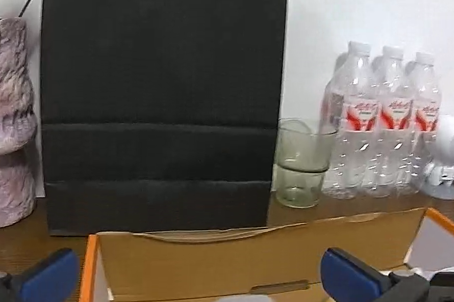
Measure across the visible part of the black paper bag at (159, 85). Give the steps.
True size ≈ 25.0 cm
Edges: (40, 84), (281, 88)
Size in the image = √((281 − 40)² + (88 − 84)²) = 241 px
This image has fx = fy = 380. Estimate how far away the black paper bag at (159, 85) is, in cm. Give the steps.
Depth = focal length × true size ÷ size in the image = 380 × 25.0 ÷ 241 = 39.4 cm
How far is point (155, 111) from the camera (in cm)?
39.0
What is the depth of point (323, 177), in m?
0.502
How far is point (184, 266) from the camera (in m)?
0.310
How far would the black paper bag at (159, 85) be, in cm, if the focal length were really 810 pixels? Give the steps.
Depth = focal length × true size ÷ size in the image = 810 × 25.0 ÷ 241 = 84.0 cm
